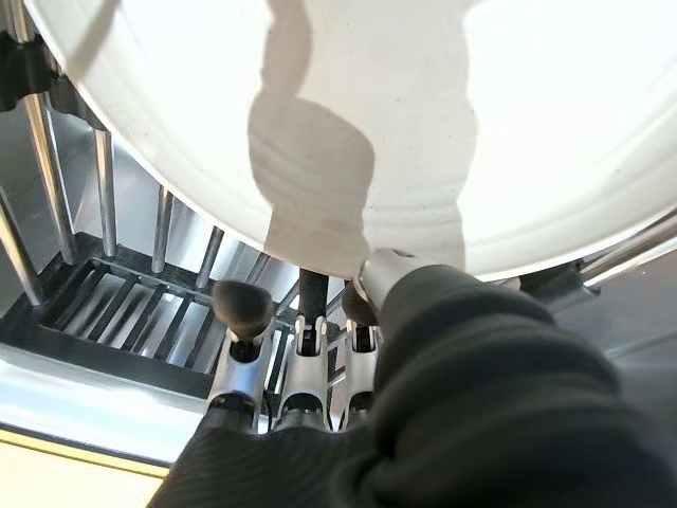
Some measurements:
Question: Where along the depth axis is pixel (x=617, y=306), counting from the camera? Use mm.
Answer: 380 mm

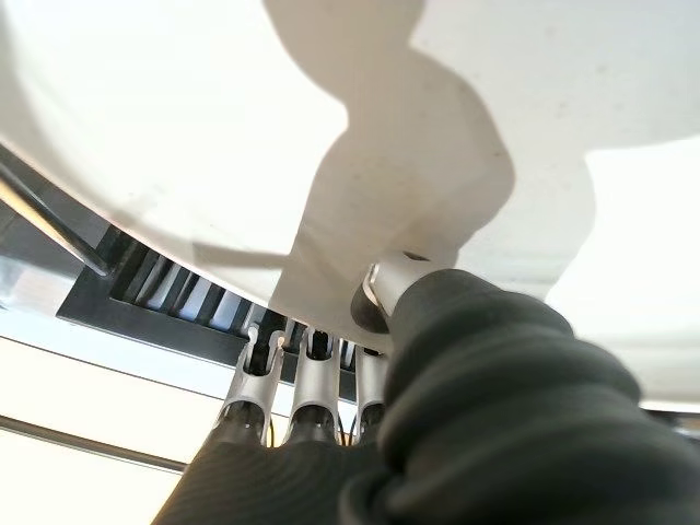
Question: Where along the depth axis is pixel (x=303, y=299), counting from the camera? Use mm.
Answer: 119 mm

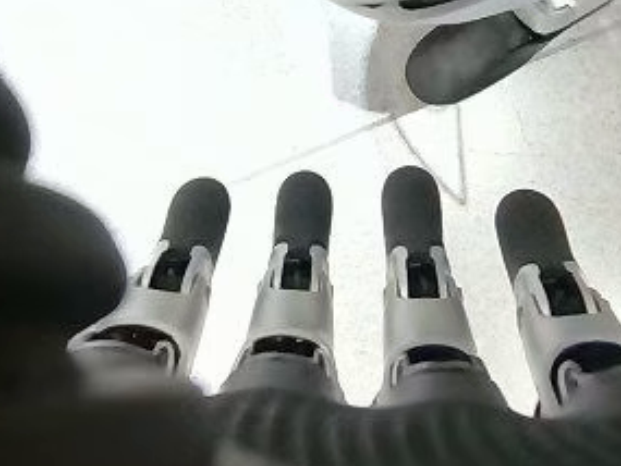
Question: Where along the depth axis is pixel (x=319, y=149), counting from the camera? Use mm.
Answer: 579 mm

